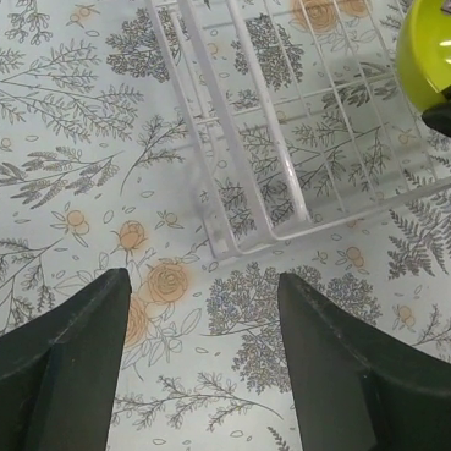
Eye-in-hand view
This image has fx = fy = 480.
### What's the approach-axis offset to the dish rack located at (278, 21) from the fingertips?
0.287 meters

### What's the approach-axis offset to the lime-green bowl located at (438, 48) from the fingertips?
0.213 meters

